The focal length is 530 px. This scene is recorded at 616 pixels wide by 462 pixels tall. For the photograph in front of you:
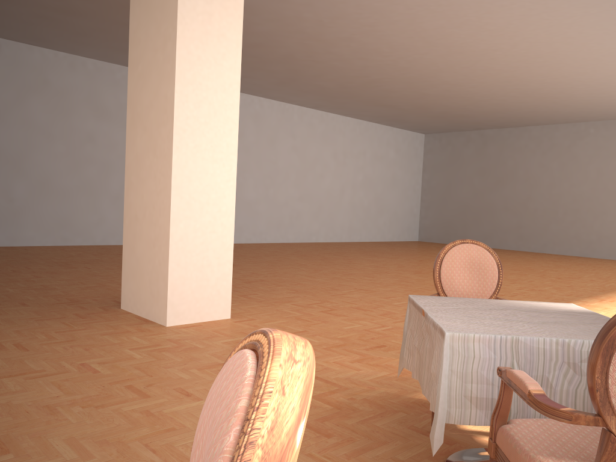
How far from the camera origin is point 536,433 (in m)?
1.58

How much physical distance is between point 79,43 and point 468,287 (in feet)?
32.5

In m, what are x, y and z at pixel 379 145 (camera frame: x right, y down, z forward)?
(2.43, -3.14, 18.15)

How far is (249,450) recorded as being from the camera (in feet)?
1.41

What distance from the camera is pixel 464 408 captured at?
5.82ft

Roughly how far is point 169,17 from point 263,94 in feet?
32.4

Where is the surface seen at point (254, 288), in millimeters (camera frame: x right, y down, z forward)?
(-688, 651, 6814)

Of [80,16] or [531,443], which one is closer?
[531,443]

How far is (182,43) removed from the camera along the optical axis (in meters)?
4.42

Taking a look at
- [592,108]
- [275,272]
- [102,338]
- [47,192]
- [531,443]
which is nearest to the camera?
[531,443]

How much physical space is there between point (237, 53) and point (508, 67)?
7439 mm

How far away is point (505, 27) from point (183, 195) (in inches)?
247

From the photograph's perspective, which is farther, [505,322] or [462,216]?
[462,216]

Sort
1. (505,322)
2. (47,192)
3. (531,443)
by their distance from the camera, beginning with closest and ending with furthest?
(531,443)
(505,322)
(47,192)

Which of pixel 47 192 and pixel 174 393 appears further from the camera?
pixel 47 192

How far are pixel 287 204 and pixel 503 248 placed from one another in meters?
7.54

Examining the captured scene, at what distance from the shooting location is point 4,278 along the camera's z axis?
6.64 m

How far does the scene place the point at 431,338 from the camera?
6.48ft

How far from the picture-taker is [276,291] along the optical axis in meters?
6.67

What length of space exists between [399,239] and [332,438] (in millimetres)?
17169

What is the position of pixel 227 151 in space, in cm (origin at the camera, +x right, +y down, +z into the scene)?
(-72, -78, 481)

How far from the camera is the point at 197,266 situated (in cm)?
468

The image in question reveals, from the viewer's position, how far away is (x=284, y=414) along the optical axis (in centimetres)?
46
